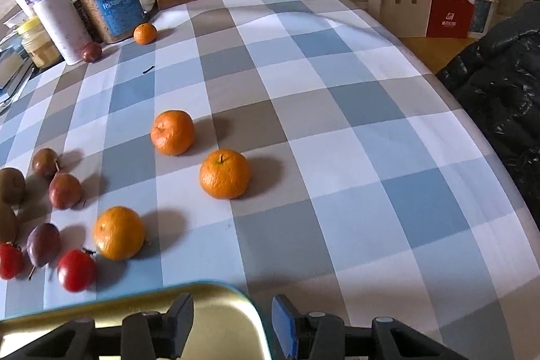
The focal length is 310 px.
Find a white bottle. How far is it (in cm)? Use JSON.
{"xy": [61, 22], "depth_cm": 37.9}
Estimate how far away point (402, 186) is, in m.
0.232
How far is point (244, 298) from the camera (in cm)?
18.5
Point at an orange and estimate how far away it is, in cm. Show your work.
Position in the image: (119, 231)
Edges: (118, 206), (118, 260)
Span in the image = 260 - 206 = 54 px
Real span ≈ 4.2 cm
Distance from the camera = focal length · real span / span in the image = 310 · 4.2 / 54 = 24.1 cm
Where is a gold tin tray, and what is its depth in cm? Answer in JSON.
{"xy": [227, 348], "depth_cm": 20.1}
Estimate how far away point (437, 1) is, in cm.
119.2
